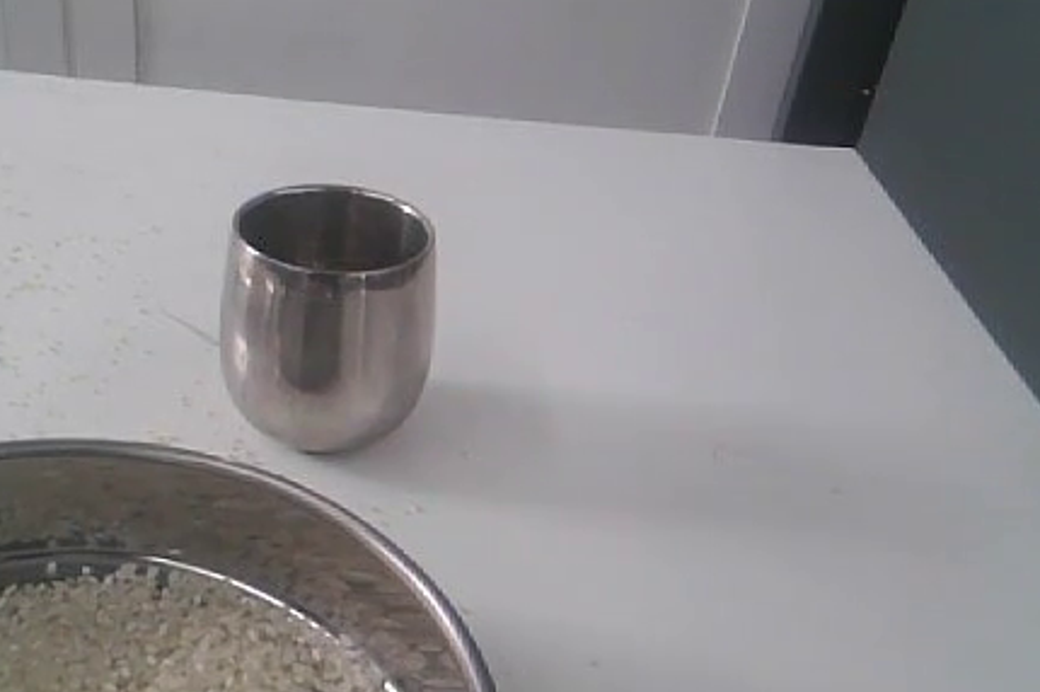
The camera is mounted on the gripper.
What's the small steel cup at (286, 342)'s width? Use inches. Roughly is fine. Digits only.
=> 3
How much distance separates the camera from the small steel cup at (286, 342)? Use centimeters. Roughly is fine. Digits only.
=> 39
